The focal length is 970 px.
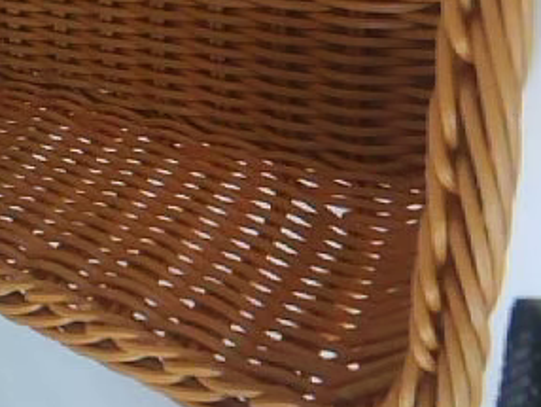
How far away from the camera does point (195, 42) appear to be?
29.9 cm

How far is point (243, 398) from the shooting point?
0.219 metres

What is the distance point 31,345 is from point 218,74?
154 millimetres

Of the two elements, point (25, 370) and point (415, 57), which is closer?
point (415, 57)

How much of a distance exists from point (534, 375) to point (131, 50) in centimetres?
22.3

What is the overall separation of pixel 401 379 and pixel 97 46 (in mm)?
174

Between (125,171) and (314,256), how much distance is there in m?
0.075

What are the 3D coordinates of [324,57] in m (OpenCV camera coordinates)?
(0.016, -0.042, 0.279)

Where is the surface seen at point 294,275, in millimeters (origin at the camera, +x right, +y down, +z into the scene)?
(6, 19, 257)

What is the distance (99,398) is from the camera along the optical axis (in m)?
0.378

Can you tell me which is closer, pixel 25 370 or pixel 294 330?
pixel 294 330

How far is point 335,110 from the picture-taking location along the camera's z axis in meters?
0.283

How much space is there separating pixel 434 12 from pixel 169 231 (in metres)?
0.095

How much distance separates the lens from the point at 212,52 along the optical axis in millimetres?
298

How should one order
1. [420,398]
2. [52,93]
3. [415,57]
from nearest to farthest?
[420,398]
[415,57]
[52,93]

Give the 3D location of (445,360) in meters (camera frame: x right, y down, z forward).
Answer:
(0.033, 0.030, 0.194)

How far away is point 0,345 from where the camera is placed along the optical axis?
1.304 feet

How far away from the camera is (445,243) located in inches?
7.26

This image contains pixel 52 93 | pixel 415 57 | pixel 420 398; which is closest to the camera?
pixel 420 398

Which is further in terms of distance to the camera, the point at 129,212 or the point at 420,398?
the point at 129,212

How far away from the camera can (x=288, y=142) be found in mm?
294

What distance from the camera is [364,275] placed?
253 millimetres

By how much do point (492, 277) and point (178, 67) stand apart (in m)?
0.150
